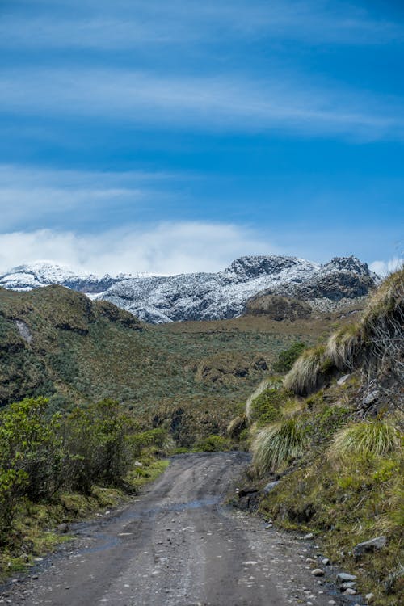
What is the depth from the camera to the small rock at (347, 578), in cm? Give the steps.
Edge pixels: (336, 577), (356, 577)
Actual span parallel to the image plane ~ 27.0 cm
Span in the image = 356 - 336 = 20 px
Focal length ~ 470 px
Distance from the camera = focal length * actual span / span in the image = 470 * 27.0 / 20 = 634.5 cm
